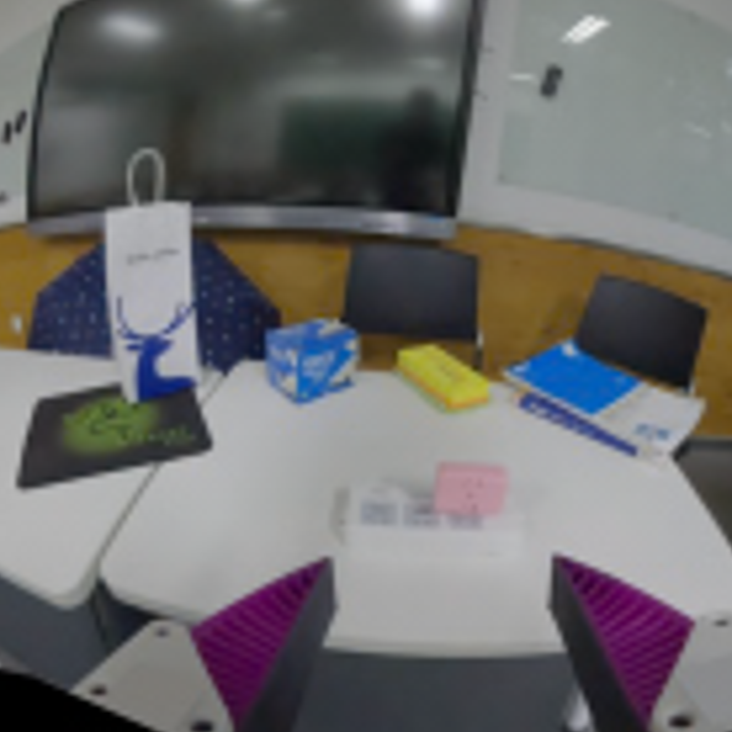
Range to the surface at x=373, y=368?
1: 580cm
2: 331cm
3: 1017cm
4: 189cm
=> 4
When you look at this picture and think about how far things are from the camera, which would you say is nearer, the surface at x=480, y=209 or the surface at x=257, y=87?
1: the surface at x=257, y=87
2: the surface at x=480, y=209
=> 1
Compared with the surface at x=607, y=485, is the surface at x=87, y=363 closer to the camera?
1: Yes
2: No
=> 2
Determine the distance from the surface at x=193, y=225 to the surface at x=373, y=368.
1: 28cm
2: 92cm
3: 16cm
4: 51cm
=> 2
